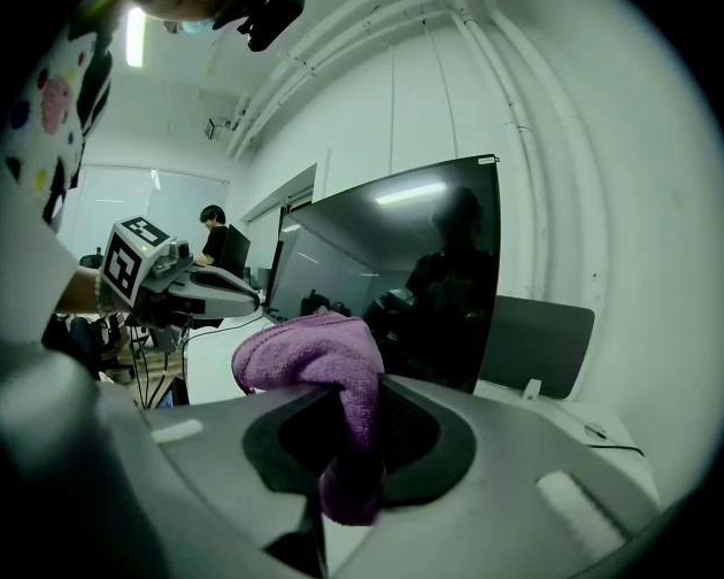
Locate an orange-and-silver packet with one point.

I can't spot any orange-and-silver packet.

